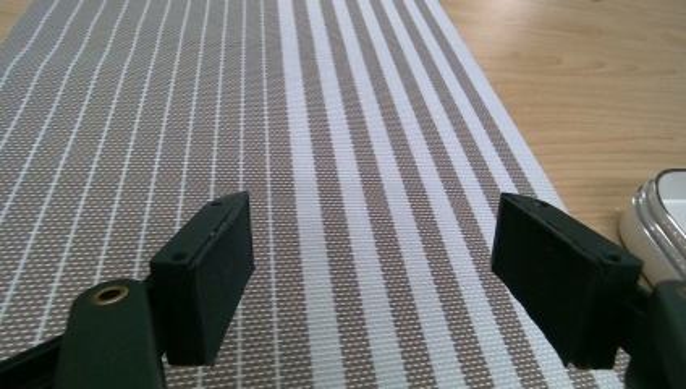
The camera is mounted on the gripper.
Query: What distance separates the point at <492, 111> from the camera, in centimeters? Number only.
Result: 23.8
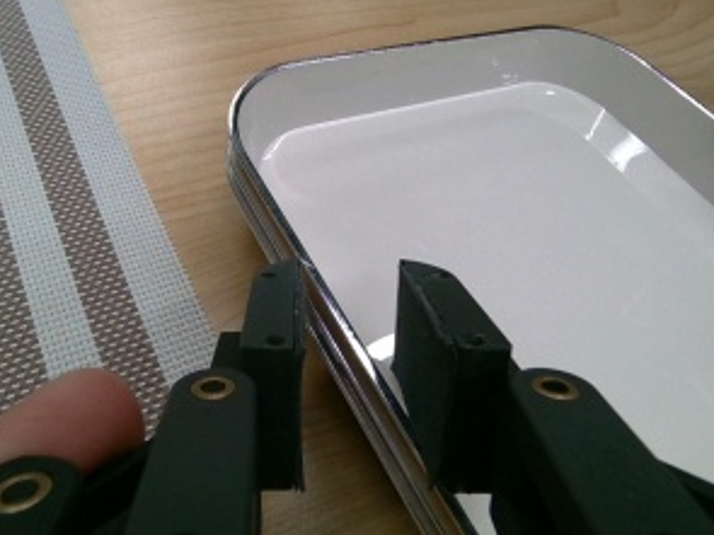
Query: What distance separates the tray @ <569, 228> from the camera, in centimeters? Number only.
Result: 16.7
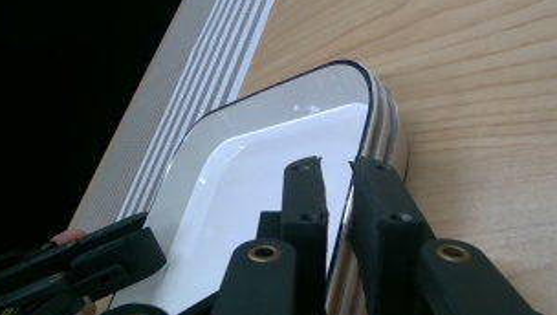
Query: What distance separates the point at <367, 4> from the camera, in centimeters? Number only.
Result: 21.6
